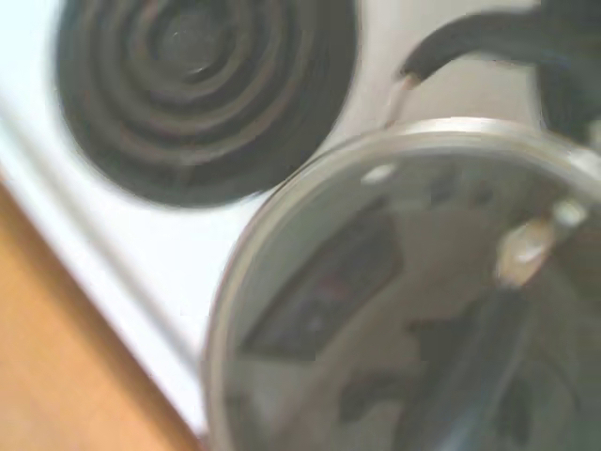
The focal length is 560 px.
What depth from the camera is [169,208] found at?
0.319 metres

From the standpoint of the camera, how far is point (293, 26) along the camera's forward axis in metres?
0.312

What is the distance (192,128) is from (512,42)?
179 mm

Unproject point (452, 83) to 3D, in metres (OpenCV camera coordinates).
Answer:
(0.078, -0.079, 0.307)

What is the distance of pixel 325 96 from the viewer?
0.311 meters

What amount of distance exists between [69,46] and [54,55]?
0.011 metres

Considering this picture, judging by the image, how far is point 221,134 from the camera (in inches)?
12.34

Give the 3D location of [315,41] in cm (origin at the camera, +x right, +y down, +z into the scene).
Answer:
(0.4, -10.3, 31.2)

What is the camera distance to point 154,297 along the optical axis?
0.316 metres

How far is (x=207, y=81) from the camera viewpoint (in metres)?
0.316

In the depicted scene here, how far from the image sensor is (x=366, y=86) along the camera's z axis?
0.313m

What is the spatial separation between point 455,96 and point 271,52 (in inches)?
4.08

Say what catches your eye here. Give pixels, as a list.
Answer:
- blurred lid [376,311]

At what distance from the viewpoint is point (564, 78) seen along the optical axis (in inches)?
8.12

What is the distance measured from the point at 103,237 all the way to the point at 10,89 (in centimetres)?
10.4
